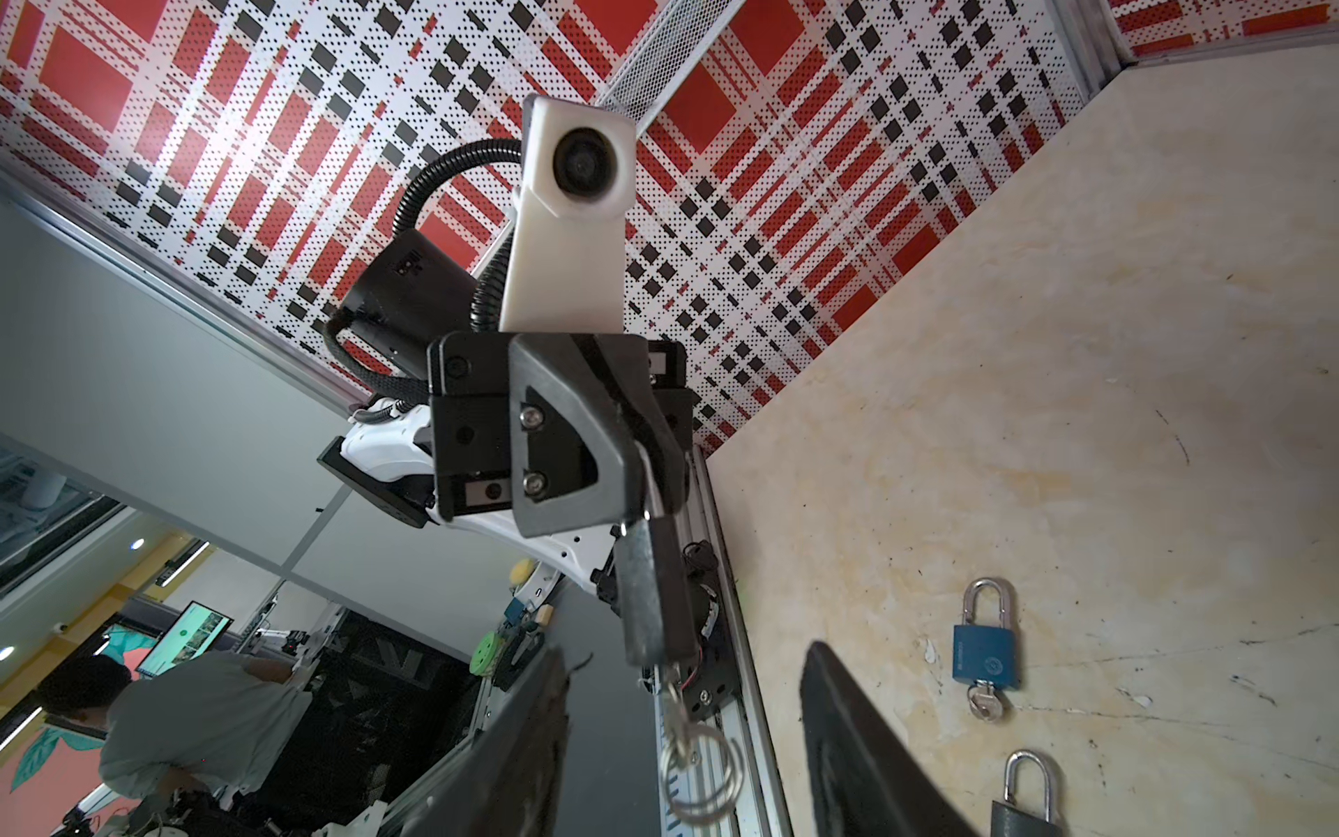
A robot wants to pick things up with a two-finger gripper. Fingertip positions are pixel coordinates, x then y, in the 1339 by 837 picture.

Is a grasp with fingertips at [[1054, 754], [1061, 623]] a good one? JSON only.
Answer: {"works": false, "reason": "misses"}

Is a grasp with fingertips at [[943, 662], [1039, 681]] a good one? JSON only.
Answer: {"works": true}

